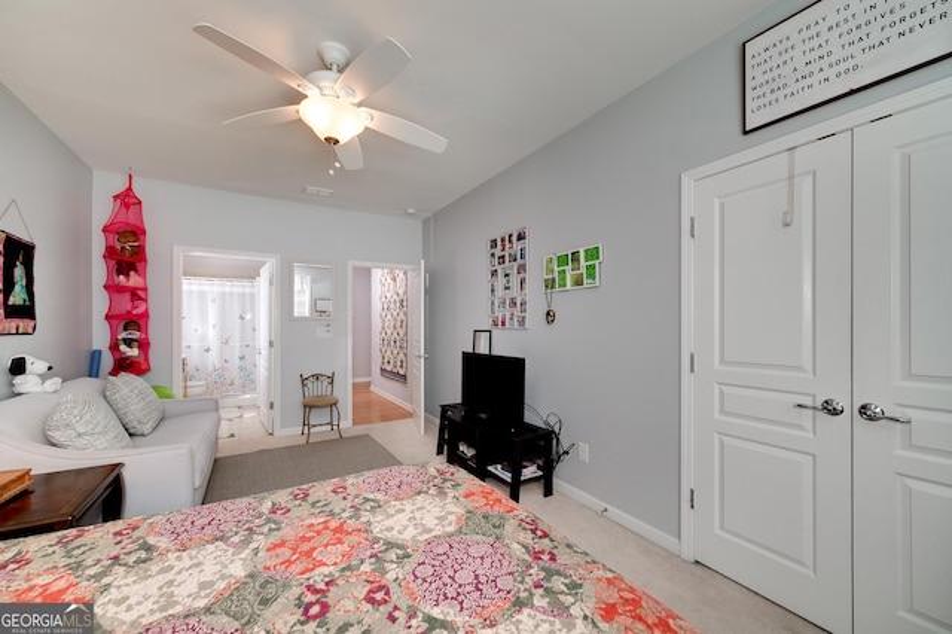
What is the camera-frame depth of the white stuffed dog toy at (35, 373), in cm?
234.7
